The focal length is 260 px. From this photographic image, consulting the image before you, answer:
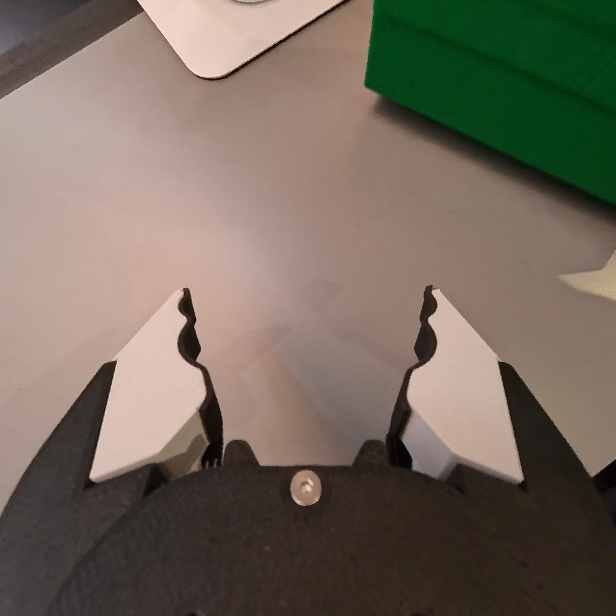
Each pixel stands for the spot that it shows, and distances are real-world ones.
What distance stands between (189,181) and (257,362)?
0.176 metres

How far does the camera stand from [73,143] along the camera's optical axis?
9.75 inches

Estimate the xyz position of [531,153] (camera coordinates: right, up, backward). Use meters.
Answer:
(0.172, 0.119, -0.200)

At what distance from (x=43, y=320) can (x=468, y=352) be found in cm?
31.2

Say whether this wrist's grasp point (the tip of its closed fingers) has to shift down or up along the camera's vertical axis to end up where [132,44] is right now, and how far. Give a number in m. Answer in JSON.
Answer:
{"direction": "up", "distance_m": 0.252}

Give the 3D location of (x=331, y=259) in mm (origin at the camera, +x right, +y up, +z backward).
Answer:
(20, 41, -220)

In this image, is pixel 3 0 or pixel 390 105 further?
pixel 3 0

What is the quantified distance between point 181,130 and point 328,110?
0.459 ft

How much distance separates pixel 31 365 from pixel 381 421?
11.51 inches

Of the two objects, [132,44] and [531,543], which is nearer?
[531,543]

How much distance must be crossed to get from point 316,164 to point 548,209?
202 mm

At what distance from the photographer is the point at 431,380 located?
0.246ft

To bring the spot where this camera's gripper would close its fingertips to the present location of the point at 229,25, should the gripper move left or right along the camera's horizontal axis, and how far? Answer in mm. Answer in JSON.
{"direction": "left", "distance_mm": 78}

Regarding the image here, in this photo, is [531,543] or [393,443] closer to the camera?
[531,543]

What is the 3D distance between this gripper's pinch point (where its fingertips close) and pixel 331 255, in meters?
0.078

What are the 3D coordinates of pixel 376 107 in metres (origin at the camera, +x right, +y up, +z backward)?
(0.064, 0.186, -0.240)

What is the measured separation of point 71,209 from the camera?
237 millimetres

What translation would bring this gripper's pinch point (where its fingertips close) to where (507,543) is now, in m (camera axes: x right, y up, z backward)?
(0.033, -0.054, 0.109)

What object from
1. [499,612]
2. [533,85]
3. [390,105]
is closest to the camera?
[499,612]

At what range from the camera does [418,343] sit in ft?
0.381

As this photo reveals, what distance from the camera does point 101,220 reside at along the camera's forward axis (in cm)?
23.5

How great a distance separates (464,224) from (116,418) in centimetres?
25.8

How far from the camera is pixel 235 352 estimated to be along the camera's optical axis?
8.35 inches

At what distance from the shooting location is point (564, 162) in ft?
0.632

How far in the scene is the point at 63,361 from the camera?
21.6cm

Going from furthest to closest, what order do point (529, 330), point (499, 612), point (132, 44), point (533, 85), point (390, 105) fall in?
1. point (132, 44)
2. point (390, 105)
3. point (529, 330)
4. point (533, 85)
5. point (499, 612)

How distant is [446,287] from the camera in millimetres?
213
